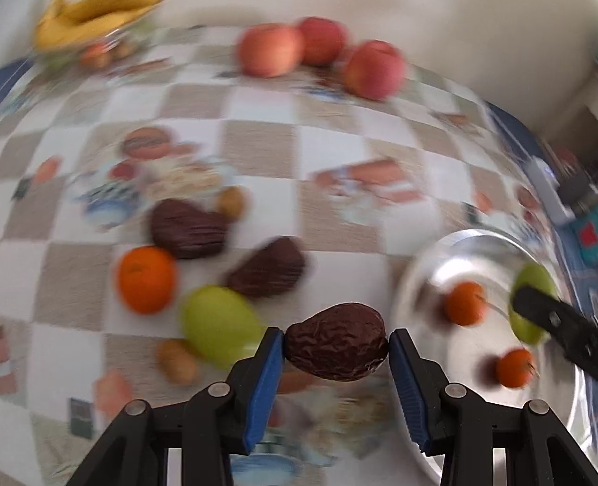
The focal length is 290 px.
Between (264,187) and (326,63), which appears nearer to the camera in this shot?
(264,187)

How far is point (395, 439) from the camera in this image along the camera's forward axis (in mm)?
150

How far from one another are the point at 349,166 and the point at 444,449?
226 millimetres

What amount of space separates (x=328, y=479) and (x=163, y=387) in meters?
0.112

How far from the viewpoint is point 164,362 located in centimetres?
13.0

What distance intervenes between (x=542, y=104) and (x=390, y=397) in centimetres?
69.0

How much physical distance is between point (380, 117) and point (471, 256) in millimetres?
180

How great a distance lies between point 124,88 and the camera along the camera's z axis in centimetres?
24.1

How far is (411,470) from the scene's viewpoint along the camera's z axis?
0.458 ft

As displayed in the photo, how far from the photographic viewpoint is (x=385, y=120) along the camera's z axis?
0.962ft

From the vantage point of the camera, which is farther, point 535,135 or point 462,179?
point 535,135

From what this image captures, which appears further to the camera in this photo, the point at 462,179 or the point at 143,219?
the point at 462,179

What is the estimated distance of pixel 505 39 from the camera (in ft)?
1.074

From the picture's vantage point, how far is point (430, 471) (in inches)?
4.50

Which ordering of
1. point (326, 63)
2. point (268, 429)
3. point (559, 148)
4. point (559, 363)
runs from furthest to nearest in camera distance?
point (559, 148) → point (326, 63) → point (559, 363) → point (268, 429)

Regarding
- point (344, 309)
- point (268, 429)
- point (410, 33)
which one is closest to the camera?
point (344, 309)

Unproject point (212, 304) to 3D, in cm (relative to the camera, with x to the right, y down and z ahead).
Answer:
(-4.4, 3.0, 13.9)

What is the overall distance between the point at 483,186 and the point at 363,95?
0.178 m

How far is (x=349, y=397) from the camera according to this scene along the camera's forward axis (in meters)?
0.160

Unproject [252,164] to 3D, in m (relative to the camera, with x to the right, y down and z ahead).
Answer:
(-0.038, -0.062, 0.225)

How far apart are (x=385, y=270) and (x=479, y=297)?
7.6 centimetres

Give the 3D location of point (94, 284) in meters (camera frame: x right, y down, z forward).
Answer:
(-0.138, 0.025, 0.157)

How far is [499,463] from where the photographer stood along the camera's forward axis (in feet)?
0.459
